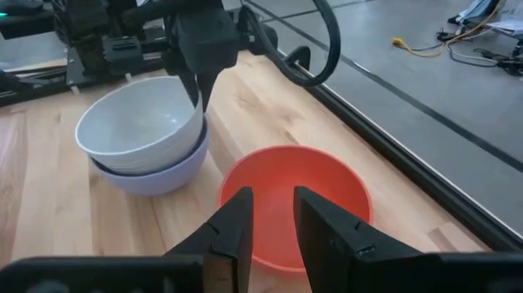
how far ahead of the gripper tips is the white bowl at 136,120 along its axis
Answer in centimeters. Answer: 27cm
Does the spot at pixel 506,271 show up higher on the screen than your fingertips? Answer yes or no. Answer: No
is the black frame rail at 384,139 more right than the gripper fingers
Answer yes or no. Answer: Yes
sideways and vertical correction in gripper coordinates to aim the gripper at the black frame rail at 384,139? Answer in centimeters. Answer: Right: 19cm, down: 8cm
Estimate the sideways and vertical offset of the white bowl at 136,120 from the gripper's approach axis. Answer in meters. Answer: Left: 0.16m, down: 0.04m
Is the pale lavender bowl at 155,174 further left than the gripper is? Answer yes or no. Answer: Yes
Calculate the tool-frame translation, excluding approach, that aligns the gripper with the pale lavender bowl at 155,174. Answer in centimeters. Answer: Left: 11cm, down: 8cm
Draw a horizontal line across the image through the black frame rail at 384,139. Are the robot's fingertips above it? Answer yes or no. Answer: No
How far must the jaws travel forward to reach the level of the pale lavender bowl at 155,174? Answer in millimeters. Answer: 181mm
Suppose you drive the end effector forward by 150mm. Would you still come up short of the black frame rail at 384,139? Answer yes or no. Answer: Yes
